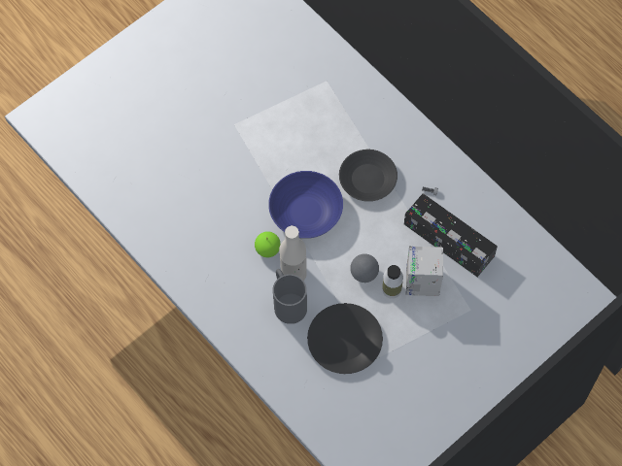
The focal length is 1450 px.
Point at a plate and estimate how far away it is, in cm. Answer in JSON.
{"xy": [345, 338], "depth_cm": 329.3}
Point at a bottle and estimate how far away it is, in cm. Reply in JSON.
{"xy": [293, 253], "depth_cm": 321.0}
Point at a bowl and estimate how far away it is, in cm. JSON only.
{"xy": [306, 203], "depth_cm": 343.6}
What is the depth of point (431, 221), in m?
3.347
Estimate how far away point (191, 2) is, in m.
3.679
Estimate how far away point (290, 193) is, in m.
3.439
